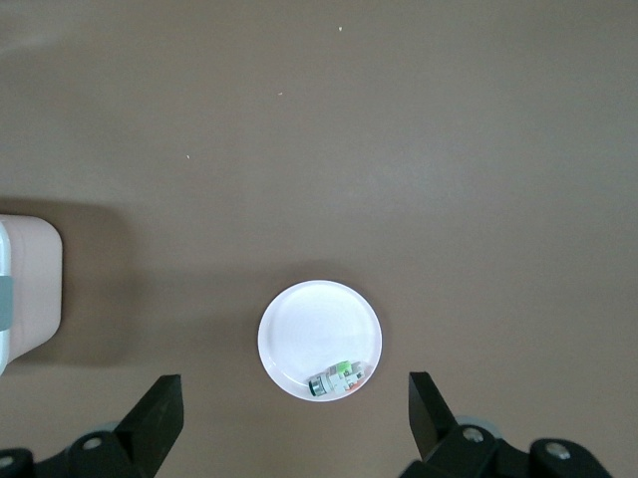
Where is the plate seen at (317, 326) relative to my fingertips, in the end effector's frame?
9 mm right, 118 mm down and 410 mm forward
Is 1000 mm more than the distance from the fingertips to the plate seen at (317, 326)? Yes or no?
yes
